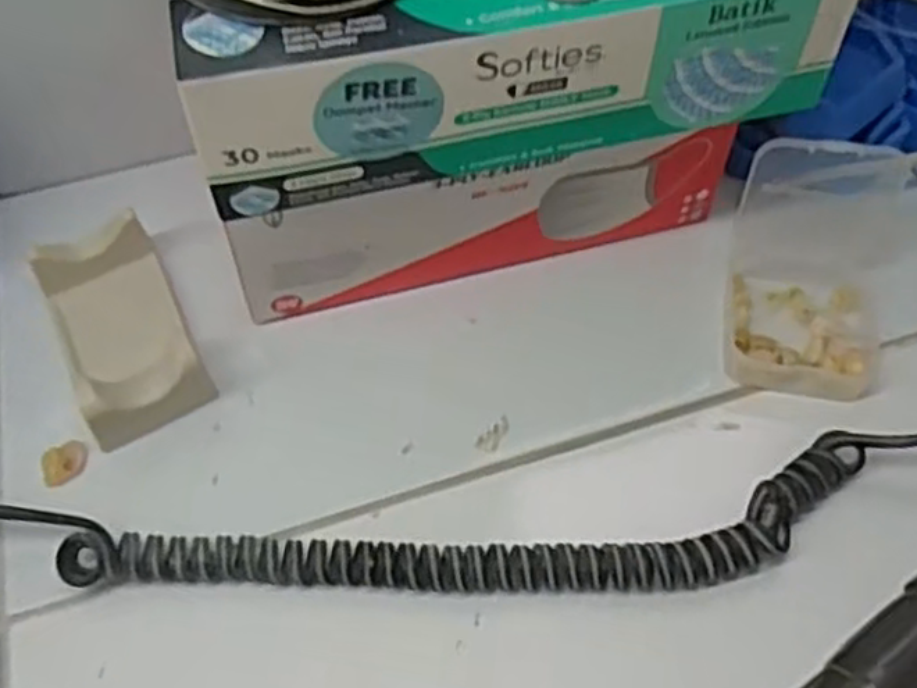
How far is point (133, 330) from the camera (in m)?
0.36
